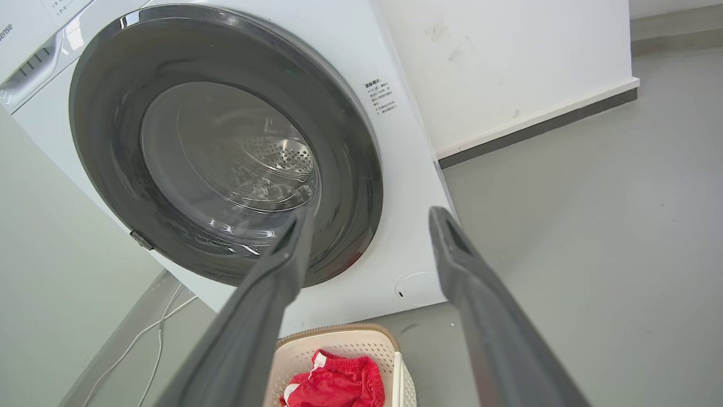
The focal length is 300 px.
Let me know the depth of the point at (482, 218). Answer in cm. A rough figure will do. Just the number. 84
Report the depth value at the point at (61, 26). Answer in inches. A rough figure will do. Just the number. 15
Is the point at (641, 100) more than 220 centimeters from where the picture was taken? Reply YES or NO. NO
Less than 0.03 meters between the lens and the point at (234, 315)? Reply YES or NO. NO
